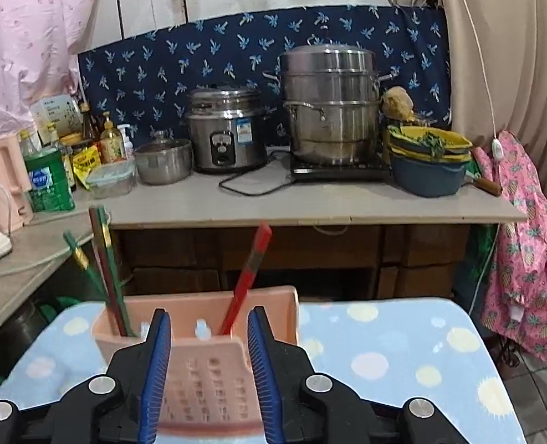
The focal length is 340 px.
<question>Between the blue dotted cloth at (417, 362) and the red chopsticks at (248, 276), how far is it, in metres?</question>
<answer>Roughly 0.269 m</answer>
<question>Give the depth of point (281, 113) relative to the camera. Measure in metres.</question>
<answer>Roughly 1.227 m</answer>
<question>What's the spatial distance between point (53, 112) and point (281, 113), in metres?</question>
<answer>Roughly 0.855 m</answer>
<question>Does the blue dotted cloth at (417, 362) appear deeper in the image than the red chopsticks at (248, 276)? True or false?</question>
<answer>True</answer>
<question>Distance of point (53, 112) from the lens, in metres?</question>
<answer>Roughly 1.040 m</answer>
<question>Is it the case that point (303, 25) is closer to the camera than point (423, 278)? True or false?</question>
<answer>False</answer>
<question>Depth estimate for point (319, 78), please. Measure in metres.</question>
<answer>Roughly 0.829 m</answer>
